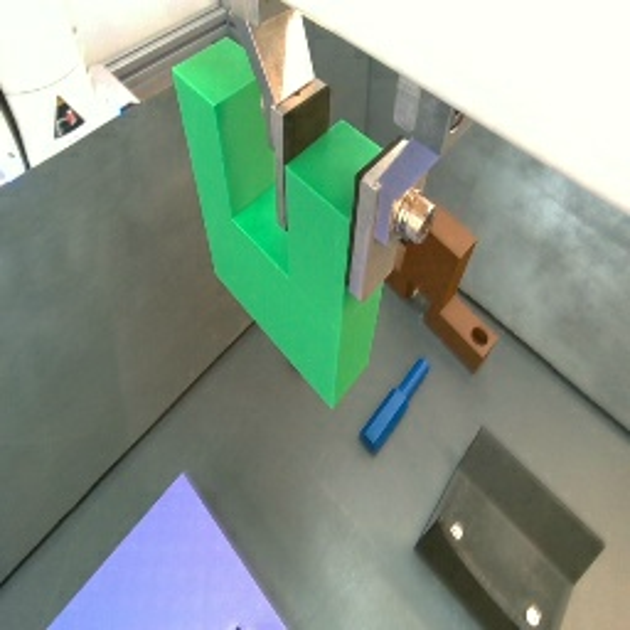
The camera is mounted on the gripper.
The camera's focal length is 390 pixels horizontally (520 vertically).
If I'm looking through this camera, how far away is the spot at pixel (230, 355) (centimetres)? Answer in a sentence. Answer: That's 44.2 cm.
From the camera, how far is the spot at pixel (451, 473) (centimetres)? Answer in a sentence. Answer: The camera is 39.0 cm from the spot at pixel (451, 473).
What is the Euclidean distance between the spot at pixel (232, 276) and the spot at pixel (267, 111) (centimetres)? Tell me briefly. Answer: About 10.4 cm, straight-line.
What's the camera depth reading for the spot at pixel (530, 599) (centimetres)? Answer in a sentence. Answer: The depth is 33.5 cm.
For this image, determine the depth of the spot at pixel (232, 276). (in centimetres) Answer in a sentence. Answer: It's about 23.3 cm away.
what is distance of the spot at pixel (267, 111) to the camera
(in centimetres) Answer in a sentence. Answer: I'd estimate 14.1 cm.
need distance the spot at pixel (530, 599) to the spot at pixel (451, 473)
(in centimetres) Tell me briefly. Answer: Looks like 9.9 cm.
